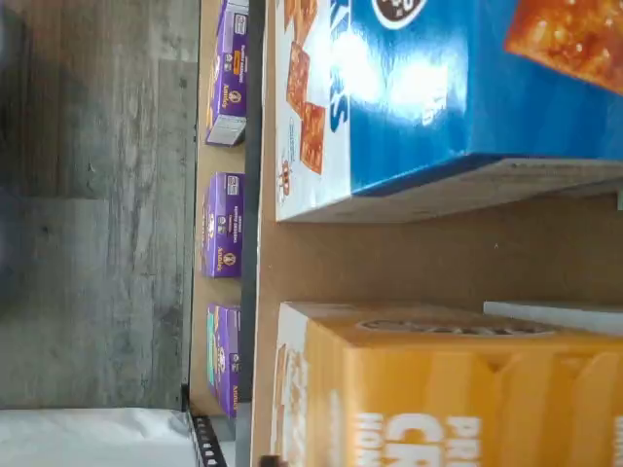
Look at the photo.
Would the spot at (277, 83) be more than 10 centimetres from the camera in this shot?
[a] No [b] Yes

[b]

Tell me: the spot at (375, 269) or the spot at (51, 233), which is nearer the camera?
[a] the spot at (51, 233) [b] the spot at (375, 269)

[b]

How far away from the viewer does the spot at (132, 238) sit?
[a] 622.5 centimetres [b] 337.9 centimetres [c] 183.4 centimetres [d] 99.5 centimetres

[d]

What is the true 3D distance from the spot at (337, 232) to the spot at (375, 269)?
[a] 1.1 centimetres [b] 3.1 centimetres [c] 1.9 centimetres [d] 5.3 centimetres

[b]

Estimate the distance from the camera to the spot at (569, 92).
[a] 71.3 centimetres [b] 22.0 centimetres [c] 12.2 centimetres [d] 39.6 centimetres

[c]

